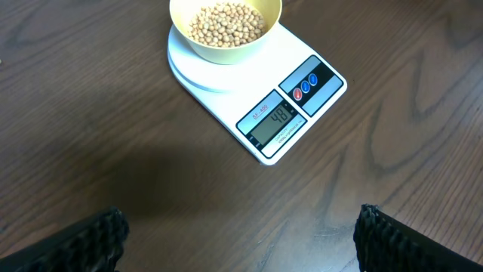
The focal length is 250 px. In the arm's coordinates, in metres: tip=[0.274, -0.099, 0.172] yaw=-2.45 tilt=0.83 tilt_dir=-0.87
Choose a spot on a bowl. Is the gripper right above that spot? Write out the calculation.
Bowl: at (235, 52)
Going straight down, the gripper lands at: (242, 229)
Gap right in the picture ≈ -0.009 m
Gap up in the picture ≈ 0.167 m
Picture right, in the arm's axes = (cos(yaw), sin(yaw)) = (cos(-2.45), sin(-2.45)) = (-0.770, -0.638)
Picture up, in the arm's axes = (-sin(yaw), cos(yaw)) = (0.638, -0.770)
Move = gap right × picture right + gap up × picture up = -0.009 × (-0.770, -0.638) + 0.167 × (0.638, -0.770) = (0.113, -0.123) m
Target = tip + move = (0.274, -0.099) + (0.113, -0.123) = (0.387, -0.222) m
Distance to move = √(0.113² + (-0.123)²) = 0.167 m
Lined up (within 0.02 m)? 0.167 ≥ 0.02, so no
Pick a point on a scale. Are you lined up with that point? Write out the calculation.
Scale: at (269, 94)
Going straight down, the gripper lands at: (242, 229)
Gap right in the picture ≈ 0.029 m
Gap up in the picture ≈ 0.150 m
Picture right, in the arm's axes = (cos(yaw), sin(yaw)) = (cos(-2.45), sin(-2.45)) = (-0.770, -0.638)
Picture up, in the arm's axes = (-sin(yaw), cos(yaw)) = (0.638, -0.770)
Move = gap right × picture right + gap up × picture up = 0.029 × (-0.770, -0.638) + 0.150 × (0.638, -0.770) = (0.073, -0.134) m
Target = tip + move = (0.274, -0.099) + (0.073, -0.134) = (0.347, -0.233) m
Distance to move = √(0.073² + (-0.134)²) = 0.153 m
Lined up (within 0.02 m)? 0.153 ≥ 0.02, so no
